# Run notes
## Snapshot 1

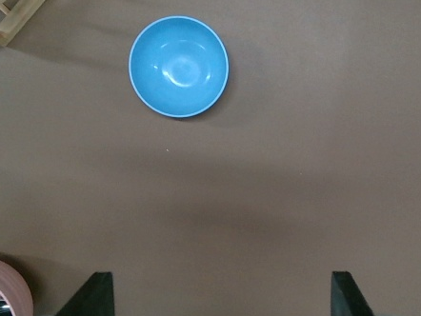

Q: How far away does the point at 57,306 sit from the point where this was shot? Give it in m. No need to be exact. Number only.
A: 0.63
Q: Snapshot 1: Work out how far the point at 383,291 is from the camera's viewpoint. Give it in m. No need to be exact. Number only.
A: 0.57
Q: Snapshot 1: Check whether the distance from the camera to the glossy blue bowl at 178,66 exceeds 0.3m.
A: Yes.
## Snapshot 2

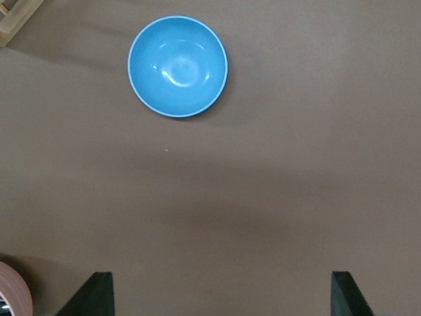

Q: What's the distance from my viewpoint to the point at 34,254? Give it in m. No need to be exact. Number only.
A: 0.62
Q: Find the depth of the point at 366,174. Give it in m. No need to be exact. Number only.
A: 0.54
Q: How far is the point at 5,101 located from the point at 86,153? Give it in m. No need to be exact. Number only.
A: 0.14
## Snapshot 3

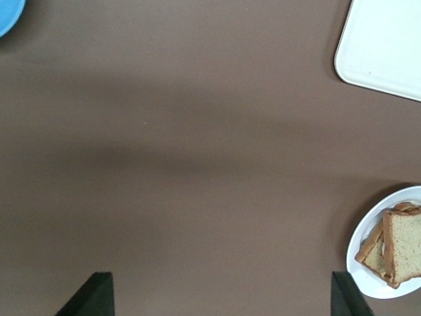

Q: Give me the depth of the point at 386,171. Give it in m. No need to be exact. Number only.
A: 0.58
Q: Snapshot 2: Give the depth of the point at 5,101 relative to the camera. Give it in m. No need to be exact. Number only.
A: 0.58
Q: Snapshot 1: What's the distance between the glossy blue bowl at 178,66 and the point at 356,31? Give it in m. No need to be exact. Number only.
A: 0.26
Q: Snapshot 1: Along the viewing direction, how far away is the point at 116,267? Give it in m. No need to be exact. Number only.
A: 0.61
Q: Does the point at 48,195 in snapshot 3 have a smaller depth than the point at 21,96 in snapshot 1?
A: Yes.
